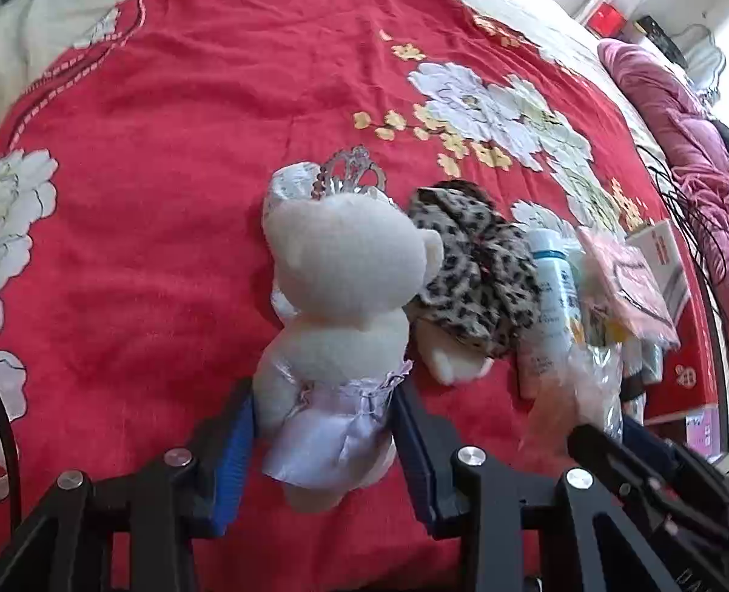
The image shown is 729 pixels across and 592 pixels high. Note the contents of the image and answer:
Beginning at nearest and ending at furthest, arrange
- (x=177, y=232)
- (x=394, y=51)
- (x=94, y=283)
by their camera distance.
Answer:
(x=94, y=283) → (x=177, y=232) → (x=394, y=51)

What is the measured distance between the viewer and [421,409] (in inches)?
3.95

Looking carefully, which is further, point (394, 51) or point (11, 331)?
point (394, 51)

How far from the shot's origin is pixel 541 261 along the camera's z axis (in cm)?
22.5

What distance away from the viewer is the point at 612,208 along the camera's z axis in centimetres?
38.8

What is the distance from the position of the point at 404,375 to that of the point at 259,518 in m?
0.094

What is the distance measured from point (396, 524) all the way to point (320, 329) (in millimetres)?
111

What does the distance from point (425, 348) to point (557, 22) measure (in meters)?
1.391

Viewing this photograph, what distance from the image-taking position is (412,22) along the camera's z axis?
1.274 feet

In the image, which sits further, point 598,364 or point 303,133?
point 303,133

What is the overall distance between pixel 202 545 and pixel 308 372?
0.339 feet

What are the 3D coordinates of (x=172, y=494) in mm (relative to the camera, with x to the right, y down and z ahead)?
(-38, 41, 60)

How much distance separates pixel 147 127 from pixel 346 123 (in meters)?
0.142

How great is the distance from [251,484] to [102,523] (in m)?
0.091

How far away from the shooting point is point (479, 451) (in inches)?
3.16

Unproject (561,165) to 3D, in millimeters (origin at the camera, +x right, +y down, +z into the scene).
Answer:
(233, -148, 371)

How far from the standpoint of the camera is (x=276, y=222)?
95mm

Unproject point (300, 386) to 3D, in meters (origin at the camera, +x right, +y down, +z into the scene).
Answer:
(-0.018, 0.025, 0.101)

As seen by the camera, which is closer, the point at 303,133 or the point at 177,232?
the point at 177,232

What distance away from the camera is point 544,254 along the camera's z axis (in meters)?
0.226

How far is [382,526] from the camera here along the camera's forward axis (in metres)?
0.146

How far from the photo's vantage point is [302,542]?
0.448 feet

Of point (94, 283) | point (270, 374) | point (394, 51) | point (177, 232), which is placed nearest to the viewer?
point (270, 374)
